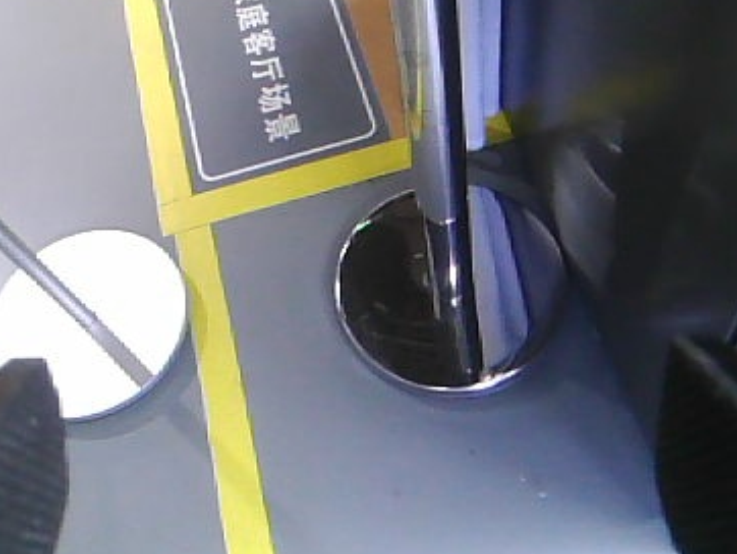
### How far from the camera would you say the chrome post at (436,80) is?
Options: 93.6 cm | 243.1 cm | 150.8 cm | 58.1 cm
93.6 cm

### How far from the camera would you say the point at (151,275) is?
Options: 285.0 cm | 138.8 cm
138.8 cm

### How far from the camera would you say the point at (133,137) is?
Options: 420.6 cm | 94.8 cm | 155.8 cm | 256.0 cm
155.8 cm

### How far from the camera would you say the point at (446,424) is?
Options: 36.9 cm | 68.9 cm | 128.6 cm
128.6 cm

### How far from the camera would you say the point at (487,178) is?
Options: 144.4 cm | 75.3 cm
144.4 cm

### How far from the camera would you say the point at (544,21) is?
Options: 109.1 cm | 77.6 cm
109.1 cm

